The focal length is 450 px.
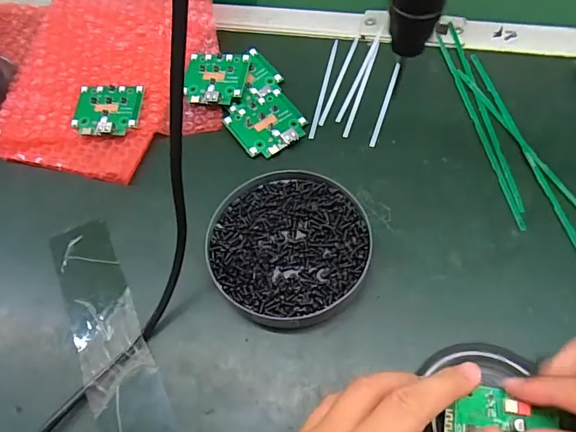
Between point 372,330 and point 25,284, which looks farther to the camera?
point 25,284

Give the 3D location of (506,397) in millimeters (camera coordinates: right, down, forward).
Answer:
(121, 101, 248)

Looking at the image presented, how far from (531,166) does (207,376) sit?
0.287 meters

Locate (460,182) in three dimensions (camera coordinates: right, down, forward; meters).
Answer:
(0.133, -0.026, 0.345)

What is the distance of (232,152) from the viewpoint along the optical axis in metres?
0.373

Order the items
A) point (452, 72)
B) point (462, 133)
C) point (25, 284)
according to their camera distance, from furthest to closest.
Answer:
point (452, 72), point (462, 133), point (25, 284)

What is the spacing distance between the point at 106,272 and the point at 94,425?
0.104 metres

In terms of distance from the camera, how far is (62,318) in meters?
0.313

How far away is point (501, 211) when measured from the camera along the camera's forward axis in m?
0.332

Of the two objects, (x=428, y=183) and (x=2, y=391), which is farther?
(x=428, y=183)

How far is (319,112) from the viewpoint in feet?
1.292

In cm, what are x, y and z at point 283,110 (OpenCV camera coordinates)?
(-0.4, -9.1, 38.8)

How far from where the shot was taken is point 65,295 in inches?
12.69

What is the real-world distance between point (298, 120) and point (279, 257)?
0.444 ft

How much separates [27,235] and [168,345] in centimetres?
15.2

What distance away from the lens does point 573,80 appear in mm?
390

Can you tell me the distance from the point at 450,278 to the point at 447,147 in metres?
0.114

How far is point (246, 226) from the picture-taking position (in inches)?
12.69

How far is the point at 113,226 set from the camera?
35.0 centimetres

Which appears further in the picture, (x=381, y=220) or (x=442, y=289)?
(x=381, y=220)

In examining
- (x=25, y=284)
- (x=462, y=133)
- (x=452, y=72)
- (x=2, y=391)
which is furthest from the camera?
(x=452, y=72)

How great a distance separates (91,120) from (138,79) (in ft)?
0.189

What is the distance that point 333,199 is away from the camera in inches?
12.90
